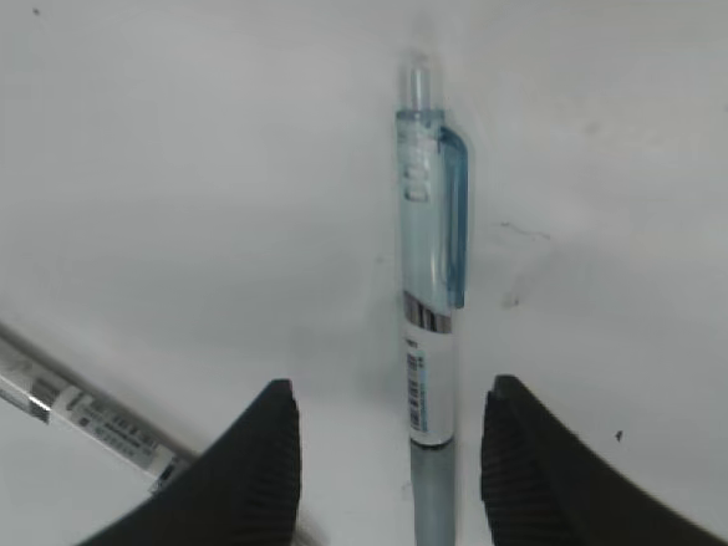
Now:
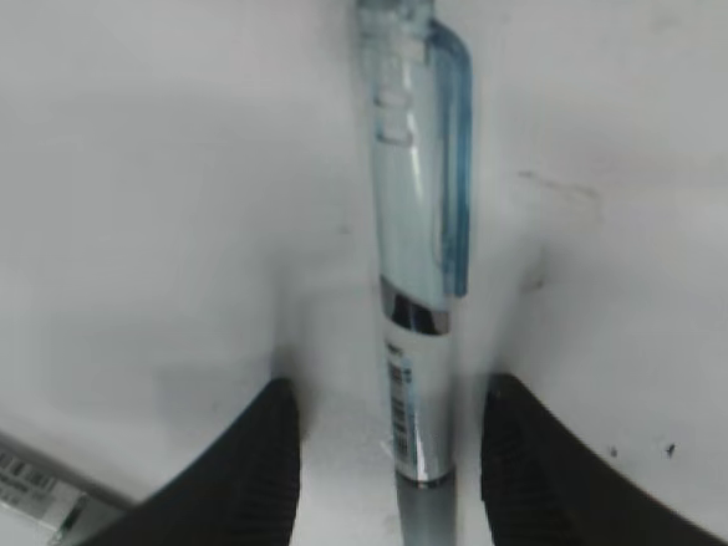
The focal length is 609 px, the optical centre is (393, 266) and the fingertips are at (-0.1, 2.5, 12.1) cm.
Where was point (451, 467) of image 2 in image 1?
[451, 434]
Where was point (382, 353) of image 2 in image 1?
[403, 345]
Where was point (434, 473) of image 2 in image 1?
[439, 439]
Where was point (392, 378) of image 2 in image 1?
[409, 364]
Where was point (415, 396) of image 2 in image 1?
[425, 377]
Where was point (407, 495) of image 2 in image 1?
[417, 457]
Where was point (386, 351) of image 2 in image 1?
[405, 344]
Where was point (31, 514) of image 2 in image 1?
[140, 465]
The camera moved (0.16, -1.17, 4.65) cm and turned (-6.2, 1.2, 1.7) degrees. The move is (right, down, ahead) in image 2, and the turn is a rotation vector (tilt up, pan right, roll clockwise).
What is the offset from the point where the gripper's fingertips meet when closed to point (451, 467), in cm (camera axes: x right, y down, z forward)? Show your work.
In image 1: (451, 434)
Lens distortion: small
With the camera's turn undone = (451, 434) rotated by (6.2, -1.2, -1.7) degrees = (441, 363)
Shift in y = 363 - 467 = -104 px
Pixels from centre = 363 - 266 = 97 px
Depth = (focal length · move down - pixels from centre · move ahead) / shift = (609 · (-1.17) - 97 · 4.65) / (-104) = (-712.53 - 451.05) / (-104) = -1163.58 / (-104) = 11.2 cm
Right of the camera = (x - centre x) · depth / focal length = (451 - 393) · 11.2 / 609 = 1.1 cm
Down from the camera = (y - centre y) · depth / focal length = (467 - 266) · 11.2 / 609 = 3.7 cm
From the fingertips = (right, down, depth) - fingertips = (1.1, 3.7, 11.2) - (-0.1, 2.5, 12.1) = (1.2, 1.2, -0.9) cm
Between the fingers? yes
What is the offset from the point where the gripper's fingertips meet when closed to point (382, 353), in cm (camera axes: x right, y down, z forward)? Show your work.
In image 1: (403, 345)
Lens distortion: small
With the camera's turn undone = (403, 345) rotated by (6.2, -1.2, -1.7) degrees = (392, 279)
Shift in y = 279 - 353 = -74 px
Pixels from centre = 279 - 266 = 13 px
Depth = (focal length · move down - pixels from centre · move ahead) / shift = (609 · (-1.17) - 13 · 4.65) / (-74) = (-712.53 - 60.45) / (-74) = -772.98 / (-74) = 10.4 cm
Right of the camera = (x - centre x) · depth / focal length = (382 - 393) · 10.4 / 609 = -0.2 cm
Down from the camera = (y - centre y) · depth / focal length = (353 - 266) · 10.4 / 609 = 1.5 cm
From the fingertips = (right, down, depth) - fingertips = (-0.2, 1.5, 10.4) - (-0.1, 2.5, 12.1) = (-0.1, -1.0, -1.7) cm
Between the fingers? maybe
